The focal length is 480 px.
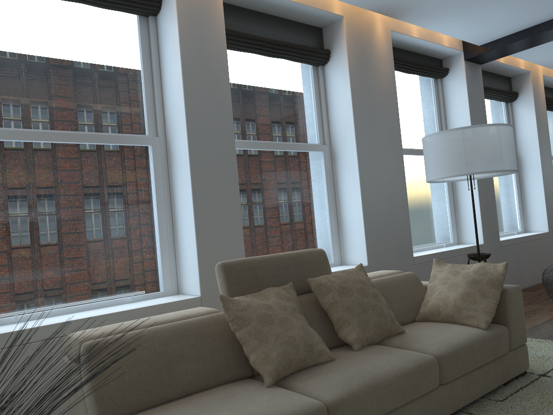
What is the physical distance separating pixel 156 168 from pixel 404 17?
2.83 m

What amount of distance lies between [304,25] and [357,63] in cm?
62

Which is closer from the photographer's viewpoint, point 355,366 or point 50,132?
point 355,366

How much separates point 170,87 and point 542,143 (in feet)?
19.0

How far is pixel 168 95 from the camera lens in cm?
353

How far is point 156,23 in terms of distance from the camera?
3.62 meters

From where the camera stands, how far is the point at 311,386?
83.9 inches

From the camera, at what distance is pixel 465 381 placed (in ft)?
8.53

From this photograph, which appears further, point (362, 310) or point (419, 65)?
point (419, 65)

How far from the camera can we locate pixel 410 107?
18.5 feet

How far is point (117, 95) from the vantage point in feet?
11.3

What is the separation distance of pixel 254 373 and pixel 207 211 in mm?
1326

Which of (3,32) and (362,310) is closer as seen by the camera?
(362,310)

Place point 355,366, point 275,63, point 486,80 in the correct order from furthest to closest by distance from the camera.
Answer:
point 486,80, point 275,63, point 355,366

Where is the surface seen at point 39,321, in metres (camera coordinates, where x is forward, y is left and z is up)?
(2.81, 1.39, -0.67)

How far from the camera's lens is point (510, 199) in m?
6.90

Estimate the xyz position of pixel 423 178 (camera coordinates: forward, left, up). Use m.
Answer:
(5.61, -1.72, 0.34)

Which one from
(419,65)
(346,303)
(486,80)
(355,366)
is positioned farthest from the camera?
(486,80)

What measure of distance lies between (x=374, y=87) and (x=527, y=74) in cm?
363

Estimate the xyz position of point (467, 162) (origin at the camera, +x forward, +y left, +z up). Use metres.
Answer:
(3.60, -1.44, 0.34)

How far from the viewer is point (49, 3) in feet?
10.5

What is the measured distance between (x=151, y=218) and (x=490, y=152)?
101 inches

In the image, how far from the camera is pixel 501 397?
8.96 ft
